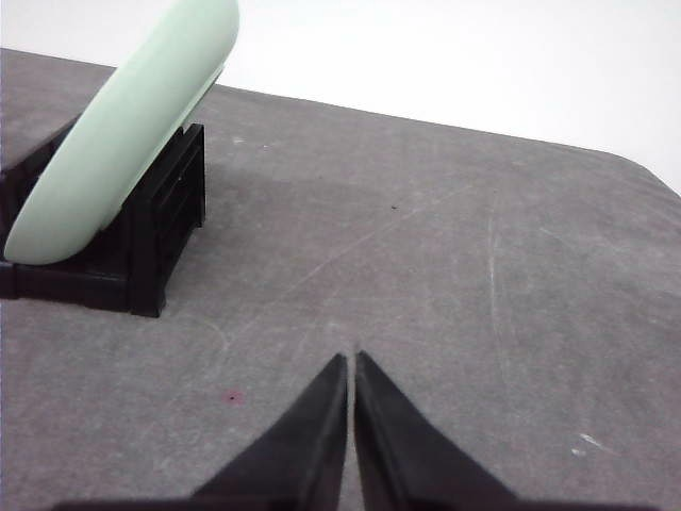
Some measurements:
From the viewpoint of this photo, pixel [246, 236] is 37.5 cm away.
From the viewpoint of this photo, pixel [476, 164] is 59.2 cm away.
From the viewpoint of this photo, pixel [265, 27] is 64.5 cm away.
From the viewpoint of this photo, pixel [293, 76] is 67.6 cm away.
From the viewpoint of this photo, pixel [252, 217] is 40.1 cm away.
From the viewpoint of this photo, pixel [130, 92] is 19.8 cm away.
